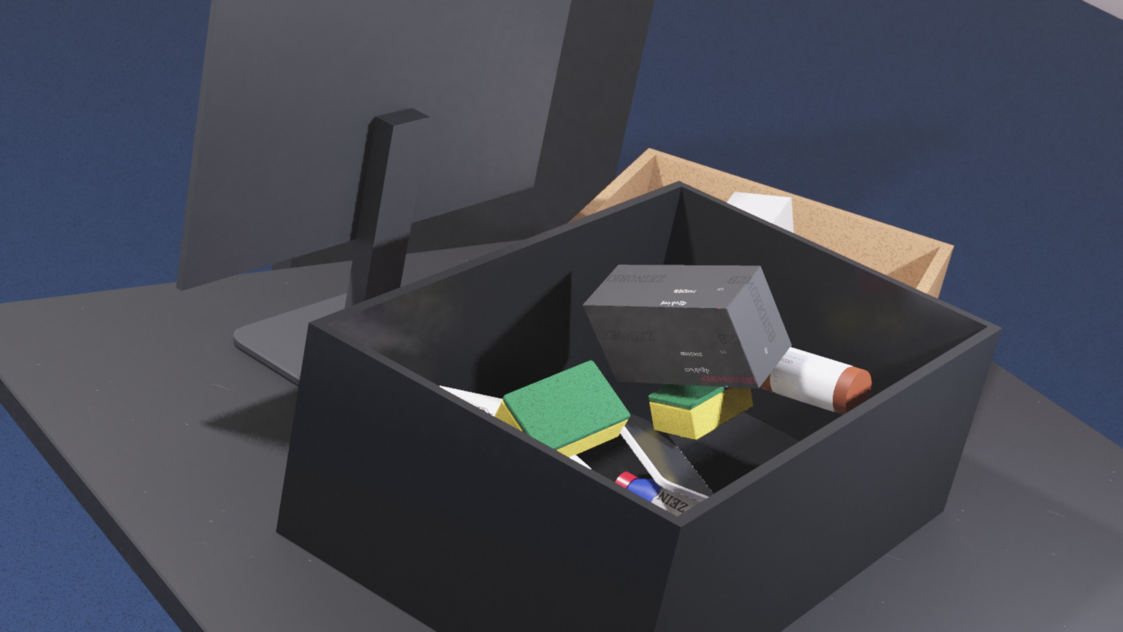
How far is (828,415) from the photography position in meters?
2.250

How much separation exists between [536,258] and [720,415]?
9.53 inches

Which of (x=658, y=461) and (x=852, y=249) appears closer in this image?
(x=658, y=461)

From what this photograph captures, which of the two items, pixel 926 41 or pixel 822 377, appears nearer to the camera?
pixel 822 377

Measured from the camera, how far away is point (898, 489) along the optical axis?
6.748 ft

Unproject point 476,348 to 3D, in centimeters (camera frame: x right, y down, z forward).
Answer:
(-8.4, 3.2, 206.9)

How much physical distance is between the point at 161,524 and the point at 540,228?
1866 millimetres

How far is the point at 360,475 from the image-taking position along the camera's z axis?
1.848 meters

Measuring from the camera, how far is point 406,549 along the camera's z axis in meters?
1.838

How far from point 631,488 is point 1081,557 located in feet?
1.629

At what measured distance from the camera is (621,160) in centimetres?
512.7

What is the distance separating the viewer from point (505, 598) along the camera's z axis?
1.783m

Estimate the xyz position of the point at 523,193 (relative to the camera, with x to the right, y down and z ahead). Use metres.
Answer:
(-0.066, -0.213, 3.651)

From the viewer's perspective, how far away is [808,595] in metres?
1.969

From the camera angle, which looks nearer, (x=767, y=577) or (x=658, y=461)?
(x=767, y=577)

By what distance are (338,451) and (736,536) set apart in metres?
0.364

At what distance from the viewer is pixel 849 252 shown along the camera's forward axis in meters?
2.589

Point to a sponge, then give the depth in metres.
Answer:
(696, 408), 2.073 metres
